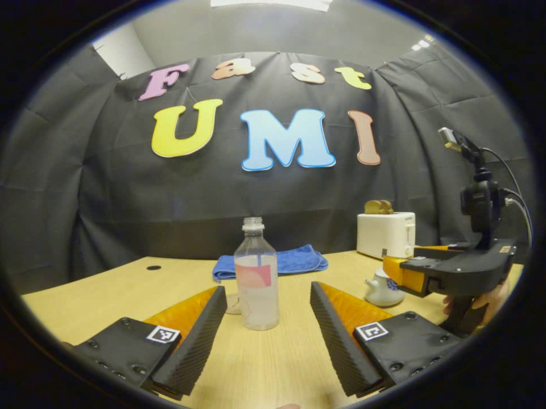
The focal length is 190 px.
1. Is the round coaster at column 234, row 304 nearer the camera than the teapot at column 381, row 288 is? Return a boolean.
false
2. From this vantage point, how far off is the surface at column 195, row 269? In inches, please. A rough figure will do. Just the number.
22
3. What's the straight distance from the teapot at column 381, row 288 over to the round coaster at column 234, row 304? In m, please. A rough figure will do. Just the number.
0.29
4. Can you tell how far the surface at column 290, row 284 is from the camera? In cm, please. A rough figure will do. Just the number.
43
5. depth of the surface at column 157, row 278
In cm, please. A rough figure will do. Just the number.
44
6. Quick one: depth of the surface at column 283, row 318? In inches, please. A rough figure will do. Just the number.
11
